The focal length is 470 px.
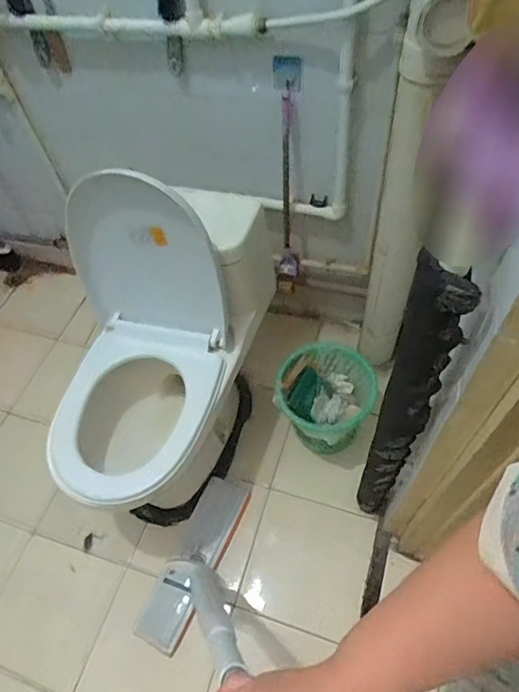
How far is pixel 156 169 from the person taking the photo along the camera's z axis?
55.20 inches

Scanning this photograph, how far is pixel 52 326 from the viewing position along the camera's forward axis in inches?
69.15

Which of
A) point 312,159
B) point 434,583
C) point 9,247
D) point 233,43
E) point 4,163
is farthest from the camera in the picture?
point 9,247

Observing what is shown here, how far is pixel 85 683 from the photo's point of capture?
1.11 metres

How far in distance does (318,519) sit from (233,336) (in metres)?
0.53

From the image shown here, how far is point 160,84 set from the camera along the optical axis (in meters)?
1.13

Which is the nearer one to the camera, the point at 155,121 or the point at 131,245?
the point at 131,245

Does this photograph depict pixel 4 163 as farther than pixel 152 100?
Yes

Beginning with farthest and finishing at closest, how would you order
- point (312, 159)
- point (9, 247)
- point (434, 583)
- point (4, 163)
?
1. point (9, 247)
2. point (4, 163)
3. point (312, 159)
4. point (434, 583)

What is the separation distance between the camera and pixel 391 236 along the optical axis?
106.3cm

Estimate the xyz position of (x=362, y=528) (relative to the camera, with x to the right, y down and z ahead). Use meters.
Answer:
(0.266, 0.472, 1.207)

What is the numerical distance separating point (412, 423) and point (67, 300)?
57.45 inches

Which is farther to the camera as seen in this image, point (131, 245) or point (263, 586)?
point (263, 586)

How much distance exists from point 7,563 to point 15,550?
35 mm

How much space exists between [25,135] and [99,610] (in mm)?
1346

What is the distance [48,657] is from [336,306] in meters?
1.25

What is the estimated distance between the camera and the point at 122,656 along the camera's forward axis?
112.6cm

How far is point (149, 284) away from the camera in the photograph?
1.09 m

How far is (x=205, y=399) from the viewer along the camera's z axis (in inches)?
42.38

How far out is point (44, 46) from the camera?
111.2cm

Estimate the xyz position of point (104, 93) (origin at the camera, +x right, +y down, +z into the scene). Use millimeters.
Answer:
(-400, -654, 1209)

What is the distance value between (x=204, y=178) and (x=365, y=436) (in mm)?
873

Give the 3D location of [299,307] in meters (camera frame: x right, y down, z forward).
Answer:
(0.138, -0.133, 1.599)
